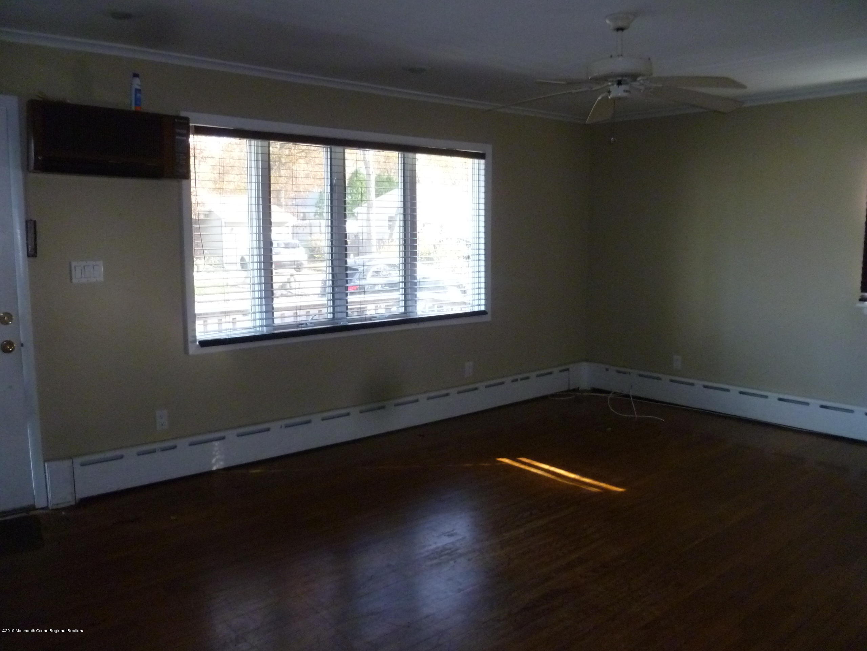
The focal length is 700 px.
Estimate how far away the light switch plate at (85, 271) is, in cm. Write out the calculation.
Edge pixels: (71, 271), (103, 271)
Real span ≈ 17.5 cm
Apparent span = 103 - 71 = 32 px
Depth = focal length × real span / apparent span = 700 × 17.5 / 32 = 382.8 cm
